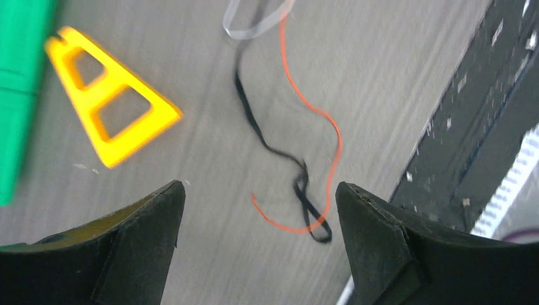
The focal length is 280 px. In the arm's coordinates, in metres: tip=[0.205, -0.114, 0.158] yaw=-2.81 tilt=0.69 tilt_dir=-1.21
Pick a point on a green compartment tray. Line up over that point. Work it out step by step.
Green compartment tray: pixel (27, 15)
Going straight down, the gripper lands at: (269, 145)
Gap right in the image ≈ -0.206 m
Gap up in the image ≈ 0.118 m
Image right, in the arm's axes = (cos(yaw), sin(yaw)) = (cos(-2.81), sin(-2.81)) = (-0.946, -0.326)
Image up, in the arm's axes = (-sin(yaw), cos(yaw)) = (0.326, -0.946)
Move = gap right · image right + gap up · image up = -0.206 · (-0.946, -0.326) + 0.118 · (0.326, -0.946) = (0.233, -0.044) m
Target = tip + move = (0.205, -0.114) + (0.233, -0.044) = (0.438, -0.158) m
Distance to move = √(0.233² + (-0.044)²) = 0.237 m
Lined up already (within 0.02 m)? 0.237 ≥ 0.02, so no
